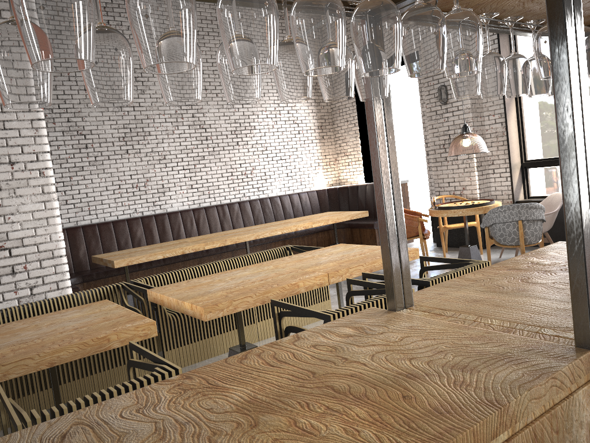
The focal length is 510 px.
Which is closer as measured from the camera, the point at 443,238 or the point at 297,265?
the point at 297,265

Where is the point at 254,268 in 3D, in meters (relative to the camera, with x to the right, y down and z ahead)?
(-0.34, 0.48, 4.30)

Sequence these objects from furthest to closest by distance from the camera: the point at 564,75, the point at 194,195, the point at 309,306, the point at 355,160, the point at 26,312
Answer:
1. the point at 355,160
2. the point at 194,195
3. the point at 309,306
4. the point at 26,312
5. the point at 564,75

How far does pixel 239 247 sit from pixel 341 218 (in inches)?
67.6

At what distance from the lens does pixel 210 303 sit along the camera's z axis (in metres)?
3.25

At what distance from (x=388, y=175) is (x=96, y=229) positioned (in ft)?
22.2

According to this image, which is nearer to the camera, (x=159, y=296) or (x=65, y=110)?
(x=159, y=296)

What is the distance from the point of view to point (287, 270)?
158 inches

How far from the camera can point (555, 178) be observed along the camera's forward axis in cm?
750

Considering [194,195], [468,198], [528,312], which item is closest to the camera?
[528,312]

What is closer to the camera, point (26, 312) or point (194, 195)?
point (26, 312)

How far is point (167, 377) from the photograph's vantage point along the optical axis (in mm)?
2199

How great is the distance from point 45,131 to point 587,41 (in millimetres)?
4125

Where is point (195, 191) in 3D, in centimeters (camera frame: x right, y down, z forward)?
(-175, -34, 897)

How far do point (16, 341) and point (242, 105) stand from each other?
723cm

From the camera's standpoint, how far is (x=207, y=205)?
9.10m

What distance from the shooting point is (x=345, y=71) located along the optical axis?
50.2 inches

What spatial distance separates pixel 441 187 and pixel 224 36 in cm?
798

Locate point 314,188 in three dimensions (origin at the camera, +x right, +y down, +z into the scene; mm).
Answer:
(410, -456, 10529)

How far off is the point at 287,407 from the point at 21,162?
13.0 ft

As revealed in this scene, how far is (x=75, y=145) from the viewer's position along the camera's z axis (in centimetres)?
783

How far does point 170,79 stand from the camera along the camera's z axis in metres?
1.02

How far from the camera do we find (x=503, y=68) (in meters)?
1.67
